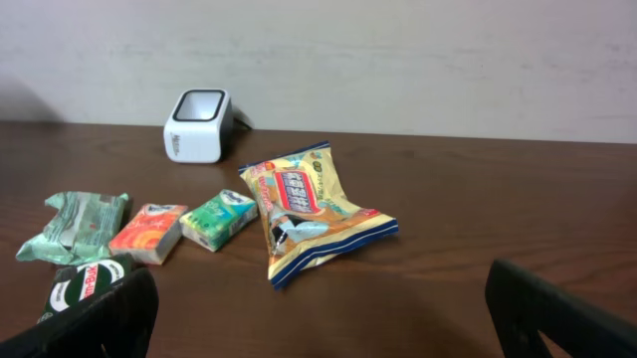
Question: What is the depth gap between the gripper fingertips and the yellow chip bag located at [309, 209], along the approach direction only? Answer in millimeters. A rough figure will do. Don't use digits.
Answer: two hundred thirty millimetres

Question: Report the distance the orange box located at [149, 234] lies ahead of the fingertips along the gripper's heading. Answer in millimeters. A rough figure will do. Don't use digits.
Answer: one hundred ninety-five millimetres

Question: Where does the dark round-labelled pack sit, left or right, with respect to the gripper?
Answer: left

Question: Would you need to slide right to line up with the white scanner? (yes/no)
Answer: no

Question: Report the distance the dark round-labelled pack lies ahead of the fingertips along the gripper's heading. Answer in millimeters. A rough figure will do. Don't use digits.
Answer: one hundred forty-one millimetres

Question: How far from the camera would you say the white scanner is? Answer in millimeters. A rough figure will do. Don't use digits.
Answer: four hundred eighty-three millimetres

Question: How deep is the small green packet relative to the fingertips, in the gripper's pointing direction? Answer in millimeters. A rough figure will do. Don't use digits.
Answer: two hundred twenty millimetres

